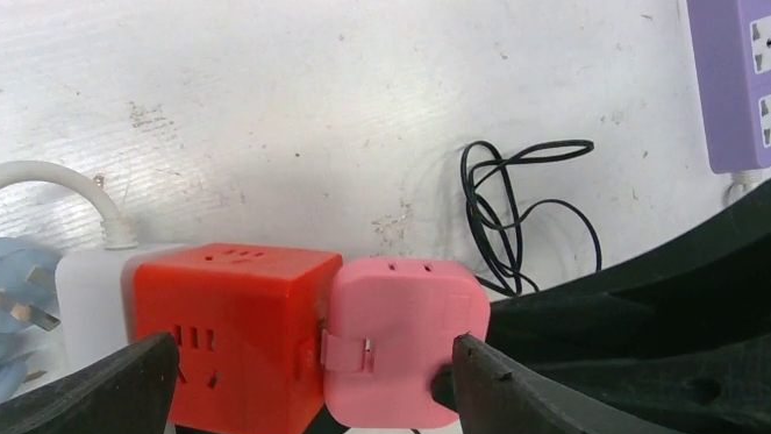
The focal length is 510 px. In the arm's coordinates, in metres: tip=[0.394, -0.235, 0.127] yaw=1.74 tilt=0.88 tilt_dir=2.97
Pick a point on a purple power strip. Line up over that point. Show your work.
Purple power strip: pixel (741, 28)
Where the gripper would land: (298, 335)
Offset right in the picture ≈ 0.323 m
Offset up in the picture ≈ 0.172 m
Picture right, in the arm's axes = (cos(yaw), sin(yaw)) = (cos(1.74), sin(1.74)) = (-0.168, 0.986)
Picture up, in the arm's axes = (-sin(yaw), cos(yaw)) = (-0.986, -0.168)
Move = offset right × picture right + offset up × picture up = 0.323 × (-0.168, 0.986) + 0.172 × (-0.986, -0.168) = (-0.224, 0.290) m
Goal = tip + move = (0.394, -0.235) + (-0.224, 0.290) = (0.170, 0.055) m
Length of the move = √((-0.224)² + 0.290²) = 0.366 m
Lined up before moving (within 0.02 m)? 0.366 ≥ 0.02, so no
